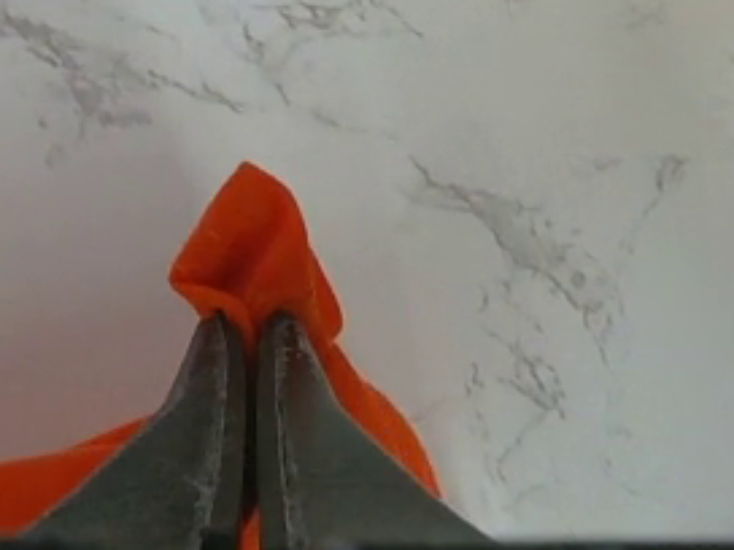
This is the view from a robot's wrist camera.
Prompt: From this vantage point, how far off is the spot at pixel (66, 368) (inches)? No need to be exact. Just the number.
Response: 12

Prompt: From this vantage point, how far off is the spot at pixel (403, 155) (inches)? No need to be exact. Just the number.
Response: 12

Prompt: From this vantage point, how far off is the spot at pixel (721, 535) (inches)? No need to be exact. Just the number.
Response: 12

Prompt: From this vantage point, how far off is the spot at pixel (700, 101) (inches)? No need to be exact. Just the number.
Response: 13

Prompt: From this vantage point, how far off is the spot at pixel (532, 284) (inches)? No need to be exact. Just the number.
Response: 12

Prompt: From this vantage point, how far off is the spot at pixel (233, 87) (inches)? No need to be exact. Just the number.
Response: 12

